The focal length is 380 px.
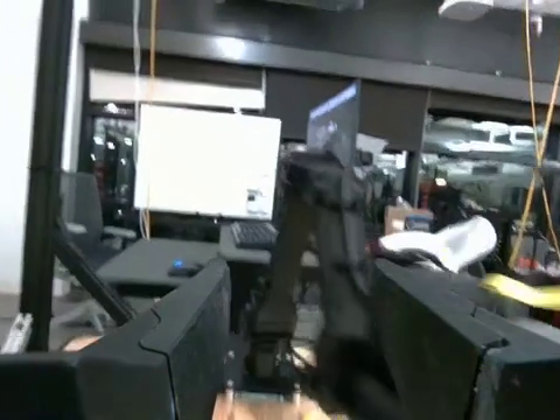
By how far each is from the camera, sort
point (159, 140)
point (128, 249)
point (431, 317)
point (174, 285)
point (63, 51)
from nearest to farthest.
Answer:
point (431, 317) < point (63, 51) < point (174, 285) < point (128, 249) < point (159, 140)

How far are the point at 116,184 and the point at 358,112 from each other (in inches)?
115.21

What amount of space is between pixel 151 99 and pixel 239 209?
1.26m

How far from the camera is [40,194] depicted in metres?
0.55

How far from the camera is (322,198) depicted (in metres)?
0.39

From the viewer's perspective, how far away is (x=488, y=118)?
3732 millimetres

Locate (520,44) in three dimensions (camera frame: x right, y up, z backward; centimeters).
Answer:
(230.4, 158.2, -366.1)

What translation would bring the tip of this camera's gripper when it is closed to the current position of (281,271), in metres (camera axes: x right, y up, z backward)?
(-0.005, -0.069, -0.435)

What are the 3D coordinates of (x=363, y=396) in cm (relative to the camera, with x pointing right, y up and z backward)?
(5.9, -13.3, -27.2)

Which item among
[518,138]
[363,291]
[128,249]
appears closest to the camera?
[363,291]

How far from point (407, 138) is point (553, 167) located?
1568 mm

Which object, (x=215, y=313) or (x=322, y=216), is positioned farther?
(x=322, y=216)

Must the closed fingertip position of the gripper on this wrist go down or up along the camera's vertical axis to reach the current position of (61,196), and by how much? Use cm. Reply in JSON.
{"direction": "up", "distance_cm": 4.0}

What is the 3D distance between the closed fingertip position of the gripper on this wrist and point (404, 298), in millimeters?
32

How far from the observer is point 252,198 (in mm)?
3263

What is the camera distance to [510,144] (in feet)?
12.42

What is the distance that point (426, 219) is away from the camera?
91.27 inches

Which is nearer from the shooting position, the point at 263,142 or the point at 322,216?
the point at 322,216

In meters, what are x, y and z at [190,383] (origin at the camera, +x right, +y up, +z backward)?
(-0.016, -0.031, -0.068)

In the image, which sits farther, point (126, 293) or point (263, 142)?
point (263, 142)

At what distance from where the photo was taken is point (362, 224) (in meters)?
0.38

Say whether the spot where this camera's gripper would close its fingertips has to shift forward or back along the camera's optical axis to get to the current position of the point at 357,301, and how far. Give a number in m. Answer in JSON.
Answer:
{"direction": "forward", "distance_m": 0.217}

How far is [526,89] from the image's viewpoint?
371.6 centimetres

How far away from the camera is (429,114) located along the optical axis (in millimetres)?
3665

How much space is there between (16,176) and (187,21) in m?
1.90

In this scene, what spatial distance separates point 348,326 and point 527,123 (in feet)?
14.18

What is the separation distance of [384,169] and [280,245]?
10.746ft
